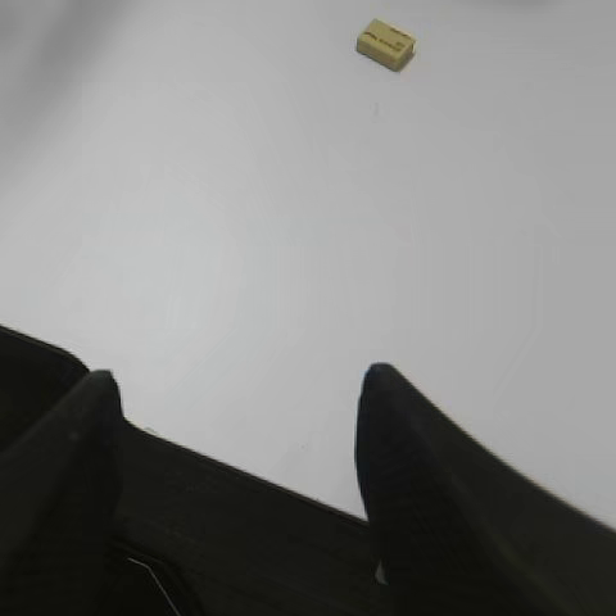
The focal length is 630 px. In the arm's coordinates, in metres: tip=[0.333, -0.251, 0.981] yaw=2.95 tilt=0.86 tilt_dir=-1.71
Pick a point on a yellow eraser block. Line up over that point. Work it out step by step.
Yellow eraser block: pixel (384, 44)
Where the gripper would land: (273, 552)
Gap right in the picture ~ 0.083 m
Gap up in the picture ~ 0.273 m
Picture right, in the arm's axes = (cos(yaw), sin(yaw)) = (cos(2.95), sin(2.95)) = (-0.982, 0.190)
Picture up, in the arm's axes = (-sin(yaw), cos(yaw)) = (-0.190, -0.982)
Move = gap right * picture right + gap up * picture up = 0.083 * (-0.982, 0.190) + 0.273 * (-0.190, -0.982) = (-0.133, -0.252) m
Goal = tip + move = (0.333, -0.251) + (-0.133, -0.252) = (0.200, -0.503) m
Distance to move = sqrt((-0.133)**2 + (-0.252)**2) = 0.285 m
Already lined up (within 0.02 m)? 0.285 >= 0.02, so no
